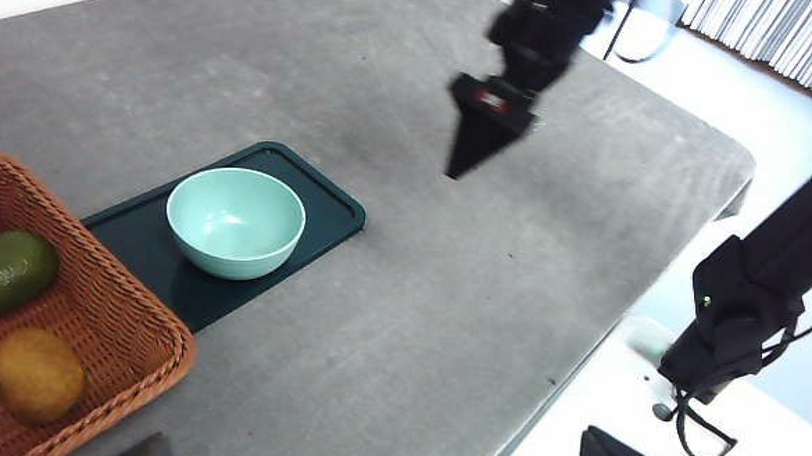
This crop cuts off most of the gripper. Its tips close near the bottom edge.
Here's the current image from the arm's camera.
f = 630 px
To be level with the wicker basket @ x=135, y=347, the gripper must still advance 34.1 centimetres.
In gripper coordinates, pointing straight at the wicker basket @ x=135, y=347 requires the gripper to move down.
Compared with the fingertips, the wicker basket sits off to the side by 19.0 centimetres left.
